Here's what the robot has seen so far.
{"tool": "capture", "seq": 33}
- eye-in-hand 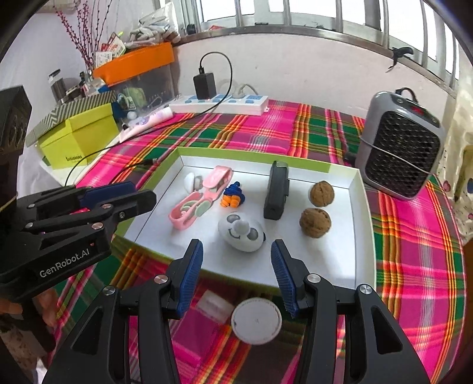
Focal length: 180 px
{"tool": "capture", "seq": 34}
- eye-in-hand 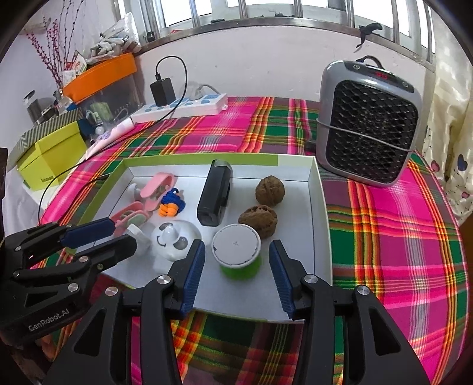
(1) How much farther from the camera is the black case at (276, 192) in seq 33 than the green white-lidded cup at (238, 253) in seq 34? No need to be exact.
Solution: 6 centimetres
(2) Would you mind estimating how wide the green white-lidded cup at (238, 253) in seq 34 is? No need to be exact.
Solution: approx. 3 centimetres
